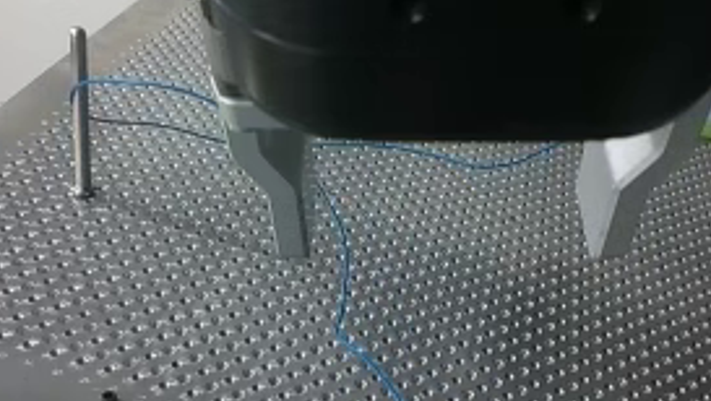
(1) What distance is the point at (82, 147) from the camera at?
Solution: The point at (82, 147) has a depth from the camera of 67 cm.
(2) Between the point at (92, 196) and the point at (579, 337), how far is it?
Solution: The point at (579, 337) and the point at (92, 196) sit about 44 cm from each other.
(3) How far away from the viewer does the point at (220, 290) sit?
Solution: From the viewpoint of this photo, the point at (220, 290) is 64 cm away.
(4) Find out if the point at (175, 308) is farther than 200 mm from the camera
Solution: Yes
